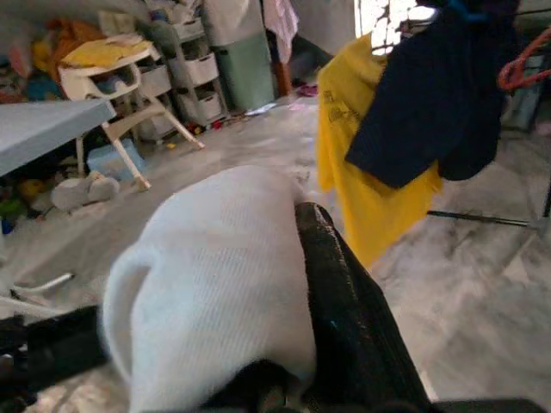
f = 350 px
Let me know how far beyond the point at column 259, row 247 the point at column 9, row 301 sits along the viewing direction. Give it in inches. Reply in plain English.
How much farther the point at column 9, row 301 is than the point at column 259, row 247 from the camera: 31.3 inches.
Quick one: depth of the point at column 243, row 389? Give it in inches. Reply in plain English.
Measured from the camera, the point at column 243, row 389 is 2.6 inches away.
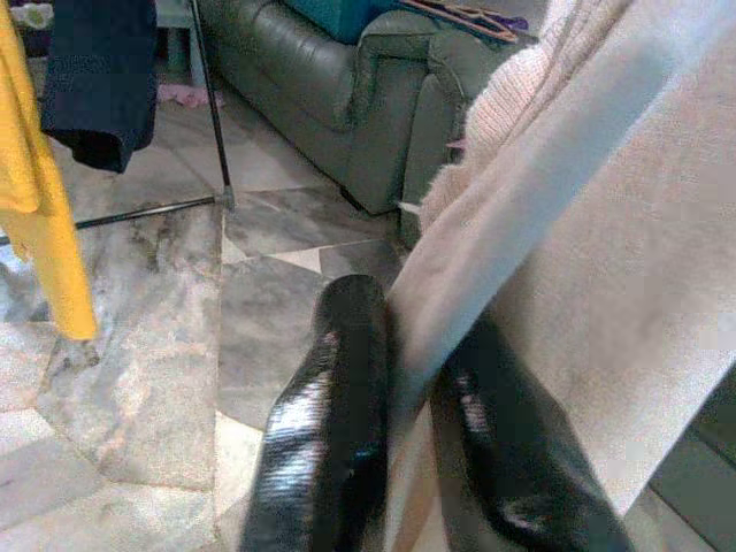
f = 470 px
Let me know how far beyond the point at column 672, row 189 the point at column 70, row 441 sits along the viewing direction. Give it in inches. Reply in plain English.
How much farther the point at column 70, row 441 is than the point at column 672, row 189 from the camera: 26.6 inches.
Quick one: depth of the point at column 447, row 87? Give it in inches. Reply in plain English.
Measured from the camera, the point at column 447, row 87 is 38.0 inches away.
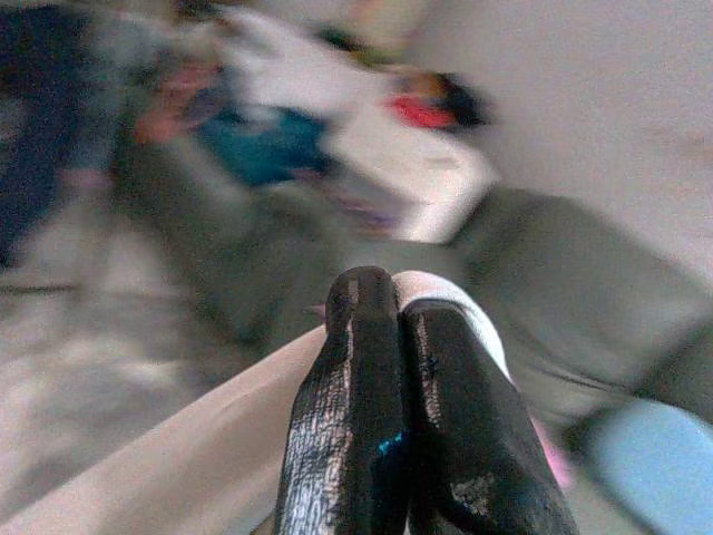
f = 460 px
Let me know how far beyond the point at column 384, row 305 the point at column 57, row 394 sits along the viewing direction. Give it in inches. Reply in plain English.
How much farther the point at column 57, row 394 is than the point at column 384, row 305 from the camera: 33.4 inches.
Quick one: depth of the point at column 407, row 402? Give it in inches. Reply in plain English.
Measured from the camera, the point at column 407, row 402 is 2.5 inches away.
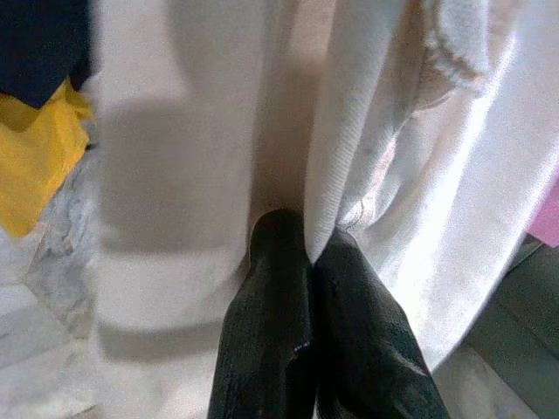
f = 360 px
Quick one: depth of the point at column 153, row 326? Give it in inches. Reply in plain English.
Measured from the camera, the point at column 153, row 326 is 3.9 inches away.
